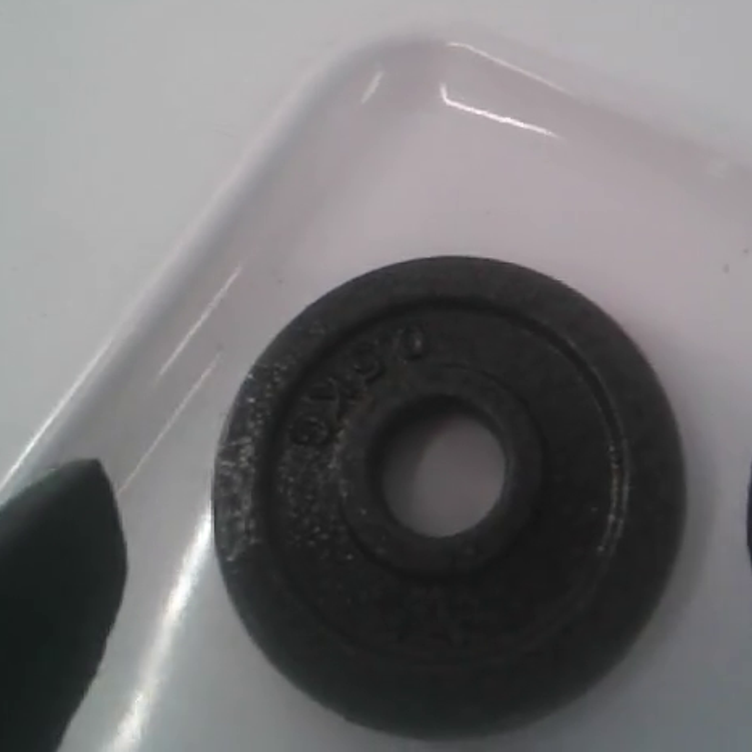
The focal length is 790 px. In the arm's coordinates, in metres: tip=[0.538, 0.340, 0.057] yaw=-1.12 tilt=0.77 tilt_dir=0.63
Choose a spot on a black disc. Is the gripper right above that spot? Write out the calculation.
Black disc: pixel (469, 632)
Spot straight below the gripper: (435, 561)
Gap right in the picture ≈ 0.006 m
Gap up in the picture ≈ -0.012 m
Picture right, in the arm's axes = (cos(yaw), sin(yaw)) = (cos(-1.12), sin(-1.12)) = (0.436, -0.900)
Picture up, in the arm's axes = (-sin(yaw), cos(yaw)) = (0.900, 0.436)
Move = gap right * picture right + gap up * picture up = 0.006 * (0.436, -0.900) + (-0.012) * (0.900, 0.436) = (-0.008, -0.011) m
Target = tip + move = (0.538, 0.340) + (-0.008, -0.011) = (0.530, 0.329) m
Length of the move = sqrt((-0.008)^2 + (-0.011)^2) = 0.014 m
Lined up (within 0.02 m)? 0.014 < 0.02, so yes
